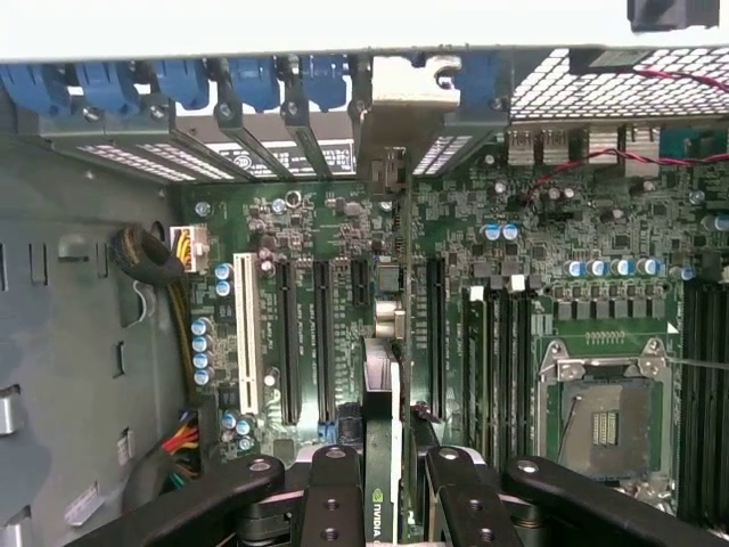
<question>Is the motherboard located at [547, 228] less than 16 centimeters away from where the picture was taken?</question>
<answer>No.</answer>
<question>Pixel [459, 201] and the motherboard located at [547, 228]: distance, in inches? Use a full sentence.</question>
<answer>Taking depth into account, pixel [459, 201] and the motherboard located at [547, 228] are 2.0 inches apart.</answer>
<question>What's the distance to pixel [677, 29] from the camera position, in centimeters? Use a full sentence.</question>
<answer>Measured from the camera, pixel [677, 29] is 9.4 centimeters away.</answer>
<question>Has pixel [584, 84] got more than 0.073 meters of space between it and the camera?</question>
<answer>Yes.</answer>
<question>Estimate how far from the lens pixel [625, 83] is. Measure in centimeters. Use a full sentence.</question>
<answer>The camera sees pixel [625, 83] at a depth of 15.9 centimeters.</answer>
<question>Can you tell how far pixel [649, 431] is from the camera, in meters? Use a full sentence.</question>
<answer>In camera coordinates, pixel [649, 431] has a depth of 0.252 meters.</answer>
